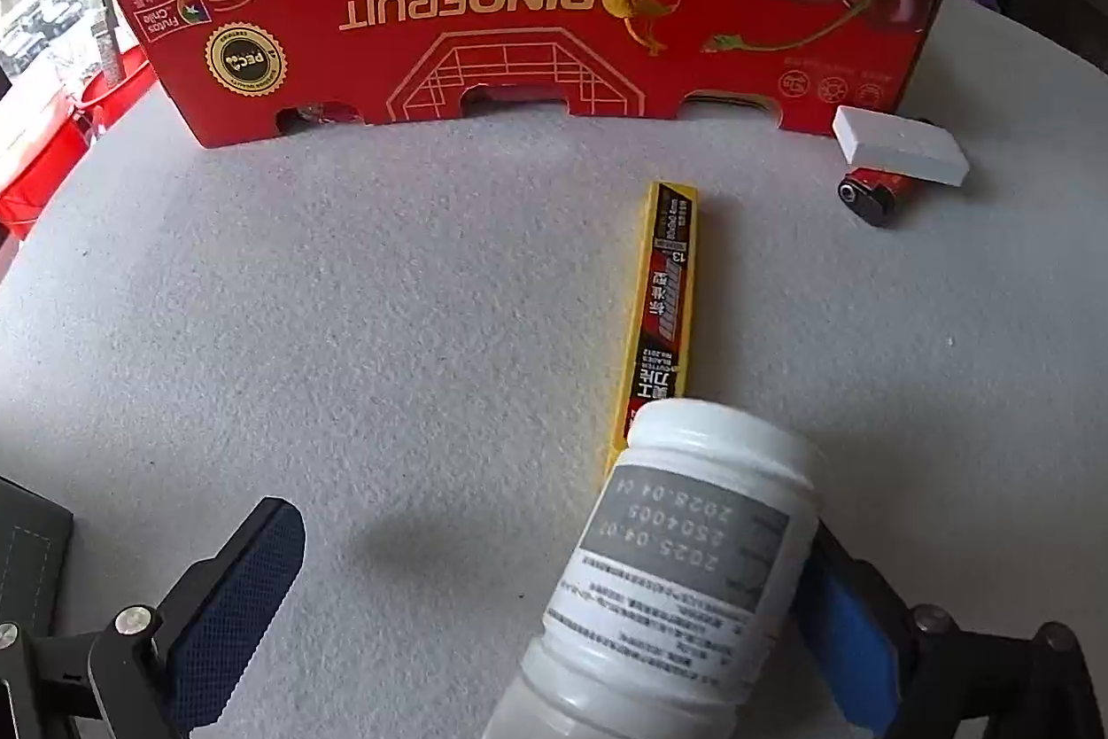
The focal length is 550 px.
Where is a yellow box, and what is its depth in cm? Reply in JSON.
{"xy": [659, 311], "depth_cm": 12.9}
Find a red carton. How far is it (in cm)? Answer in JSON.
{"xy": [544, 10], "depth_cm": 14.3}
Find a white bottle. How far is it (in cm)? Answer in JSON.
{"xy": [663, 626], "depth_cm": 6.9}
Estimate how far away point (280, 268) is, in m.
0.158
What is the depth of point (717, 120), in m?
0.176
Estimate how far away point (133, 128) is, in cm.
22.2
